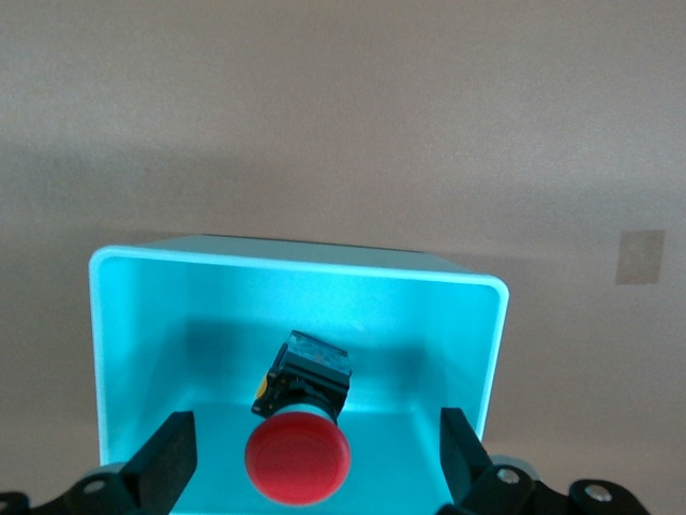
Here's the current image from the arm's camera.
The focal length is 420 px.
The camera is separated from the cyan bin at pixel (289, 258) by 15.1 centimeters.
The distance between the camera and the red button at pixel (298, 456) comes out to 14.6 centimeters.
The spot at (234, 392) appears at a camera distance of 22.6 centimeters.
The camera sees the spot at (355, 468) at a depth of 19.5 centimeters.
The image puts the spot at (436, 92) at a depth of 19.7 centimeters.
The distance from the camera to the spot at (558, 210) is 21.2 centimeters.
